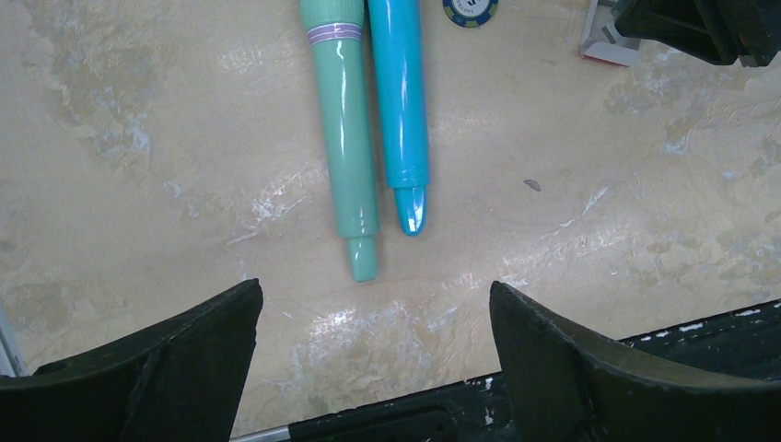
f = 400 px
My fingers vs the blue pen seen at (411, 175): how far apart, left to right?
=> right by 1.8 cm
How distant is the green pen seen at (323, 27) from the gripper fingertips?
1. 38.4 cm
2. 18.6 cm
=> 2.
